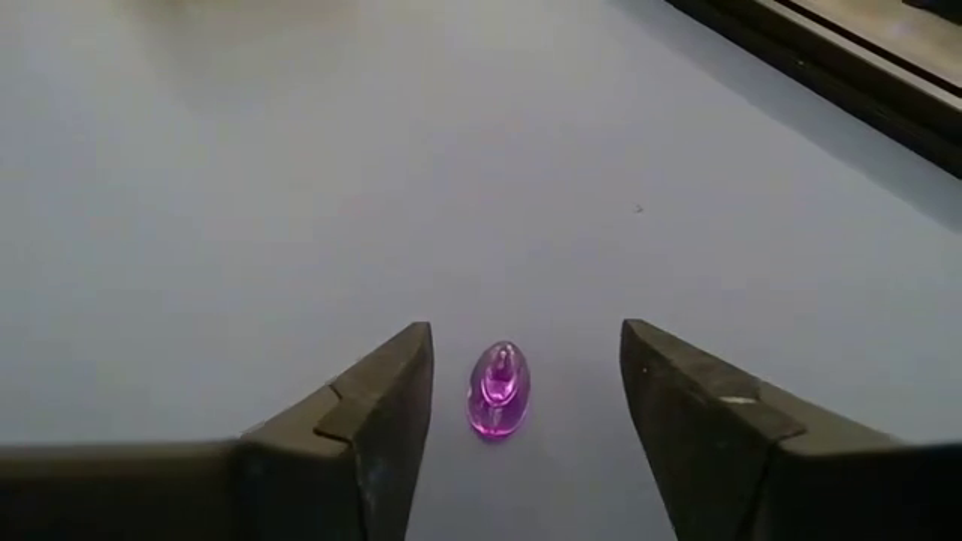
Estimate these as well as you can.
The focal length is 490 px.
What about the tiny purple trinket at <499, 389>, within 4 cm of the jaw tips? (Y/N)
Y
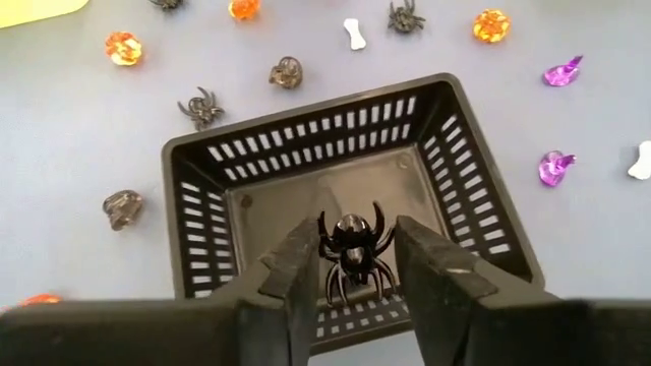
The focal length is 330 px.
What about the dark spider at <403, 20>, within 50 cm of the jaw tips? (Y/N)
Y
